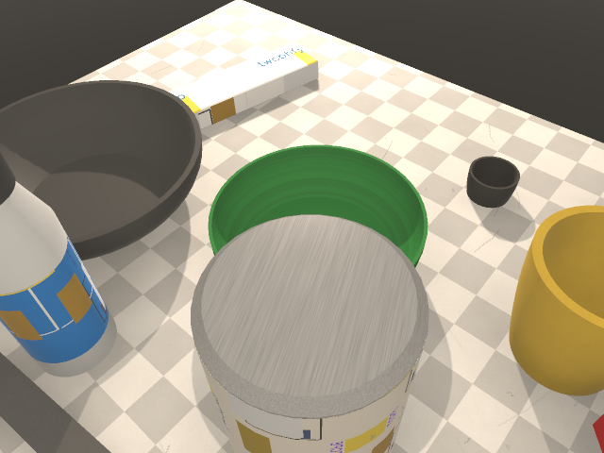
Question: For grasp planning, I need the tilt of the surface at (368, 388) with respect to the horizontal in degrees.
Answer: 44

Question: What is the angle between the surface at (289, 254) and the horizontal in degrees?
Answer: 0

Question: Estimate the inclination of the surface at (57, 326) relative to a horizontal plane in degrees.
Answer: 90

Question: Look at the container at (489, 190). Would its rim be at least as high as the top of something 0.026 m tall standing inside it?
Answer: No

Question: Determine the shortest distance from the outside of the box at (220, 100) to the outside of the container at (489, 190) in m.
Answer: 0.161

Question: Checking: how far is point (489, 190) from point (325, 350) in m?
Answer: 0.212

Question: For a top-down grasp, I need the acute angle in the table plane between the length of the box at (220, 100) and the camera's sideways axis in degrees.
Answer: 36

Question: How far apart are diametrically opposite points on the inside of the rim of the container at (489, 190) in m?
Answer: 0.028

